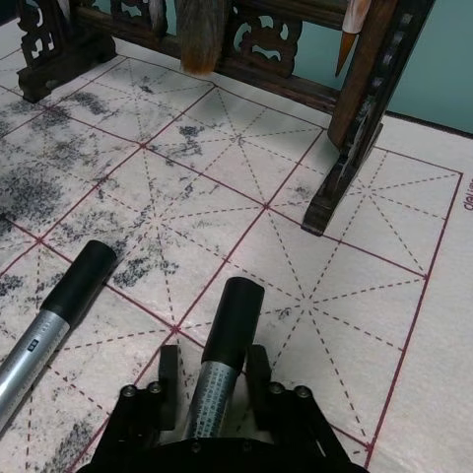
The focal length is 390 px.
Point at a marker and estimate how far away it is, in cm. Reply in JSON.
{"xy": [66, 304], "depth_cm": 18.7}
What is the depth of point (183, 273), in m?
0.214
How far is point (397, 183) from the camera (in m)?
0.256
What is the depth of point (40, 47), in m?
0.316
